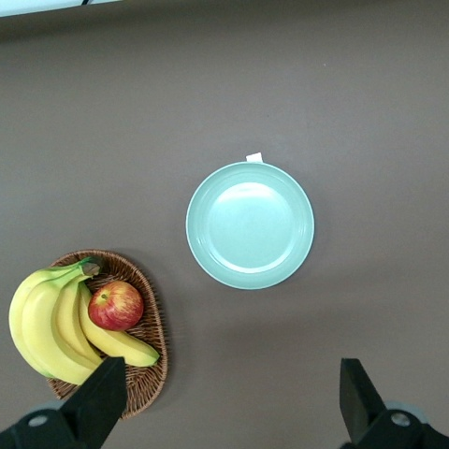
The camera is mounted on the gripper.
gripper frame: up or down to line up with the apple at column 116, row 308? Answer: down
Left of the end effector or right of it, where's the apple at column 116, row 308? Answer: left
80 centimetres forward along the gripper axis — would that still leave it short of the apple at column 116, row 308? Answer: No.
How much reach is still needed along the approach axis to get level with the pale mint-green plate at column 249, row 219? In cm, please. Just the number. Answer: 41.8
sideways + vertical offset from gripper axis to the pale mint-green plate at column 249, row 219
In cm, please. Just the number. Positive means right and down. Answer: -0.3, -4.0
